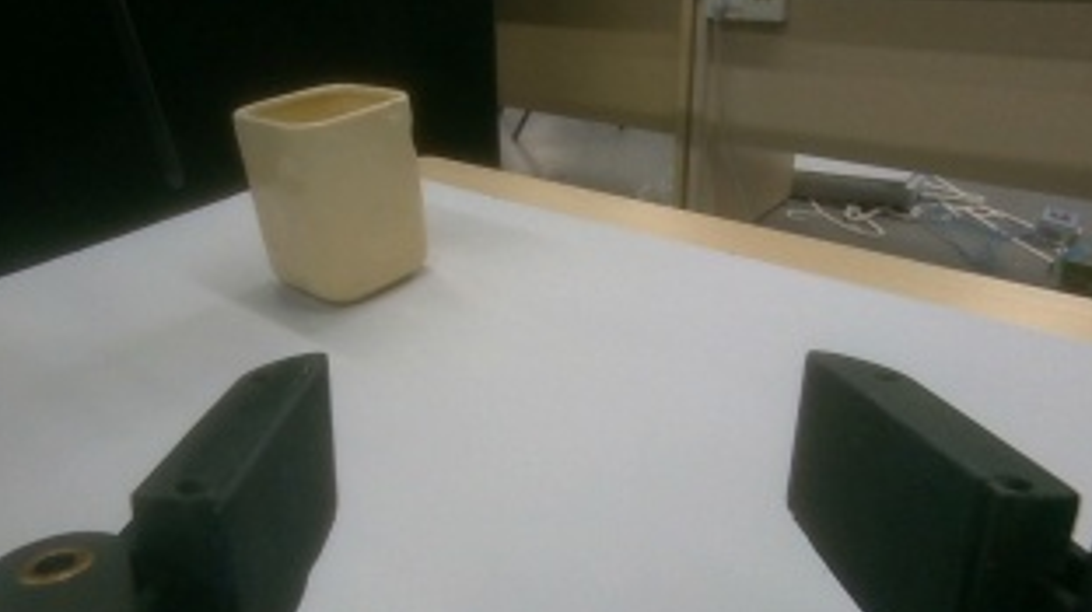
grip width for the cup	3.8 inches
